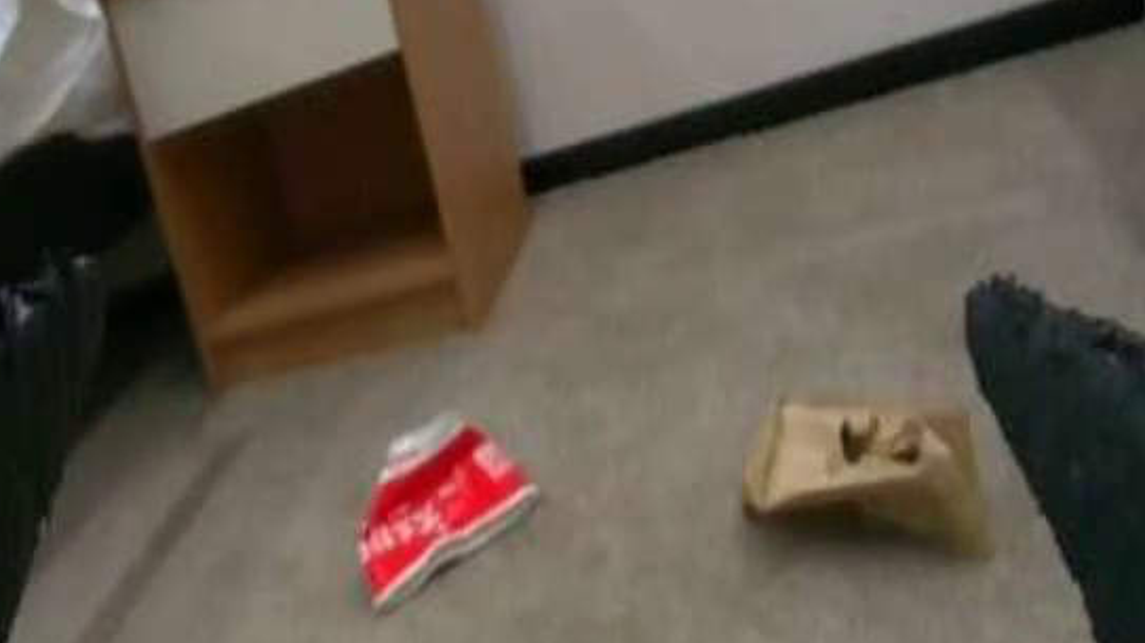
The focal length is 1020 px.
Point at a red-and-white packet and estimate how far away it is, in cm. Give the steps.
Position in the image: (450, 494)
Edges: (362, 545), (502, 452)
Size in the image = √((502 − 362)² + (545 − 452)²) = 168 px
True size ≈ 14.5 cm
Distance from the camera = focal length × true size ÷ size in the image = 1020 × 14.5 ÷ 168 = 88.0 cm
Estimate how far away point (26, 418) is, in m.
0.102
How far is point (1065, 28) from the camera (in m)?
1.332
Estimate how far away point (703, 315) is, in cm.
109.7
